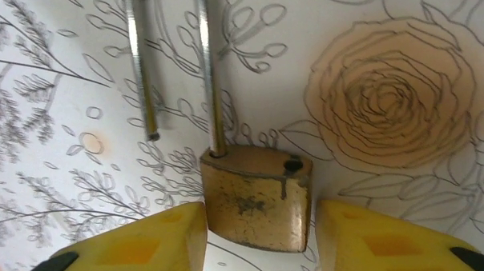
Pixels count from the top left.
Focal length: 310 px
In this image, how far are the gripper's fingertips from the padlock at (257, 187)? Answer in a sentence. From the end effector fingertips to the padlock at (257, 187) it is 1.8 cm.
